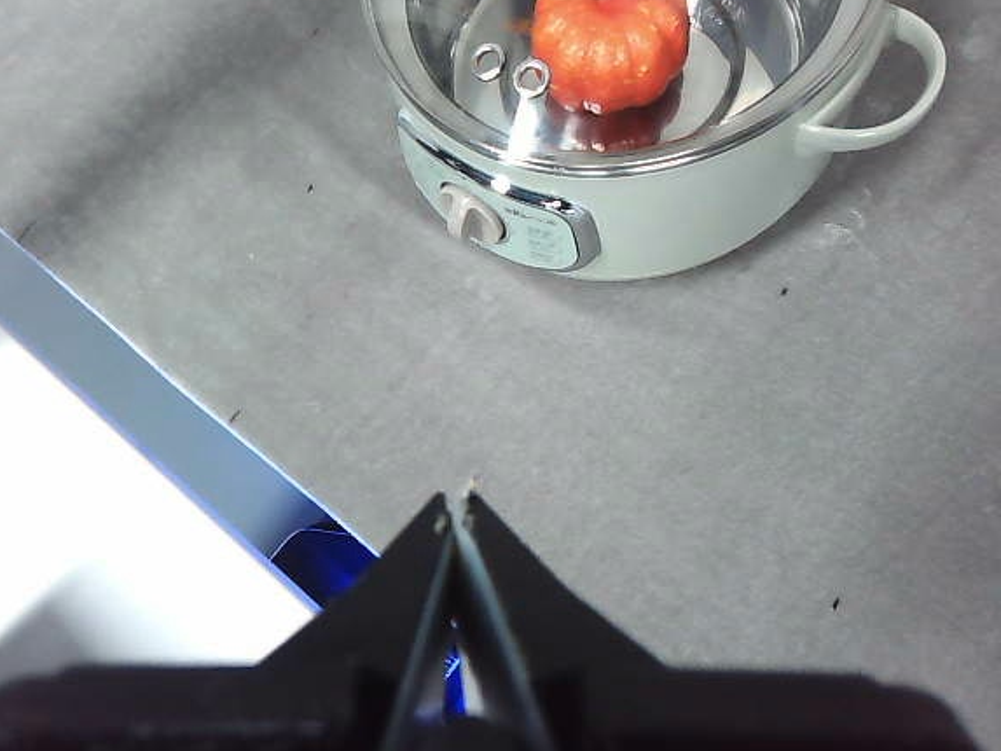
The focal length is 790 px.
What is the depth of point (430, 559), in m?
0.103
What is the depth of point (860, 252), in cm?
43.6
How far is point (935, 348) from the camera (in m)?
0.414
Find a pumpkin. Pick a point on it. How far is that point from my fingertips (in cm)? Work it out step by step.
Where the fingertips would meet: at (455, 512), depth ≈ 13.4 cm
Pumpkin: at (612, 35), depth ≈ 39.2 cm
Forward = object depth − fingertip depth = 39.2 − 13.4 = 25.8 cm
Right of the fingertips ≈ 7.8 cm
Down from the fingertips ≈ -18.7 cm
Total distance = √(forward² + right² + down²) = √(25.8² + 7.8² + (-18.7)²) = 32.8 cm
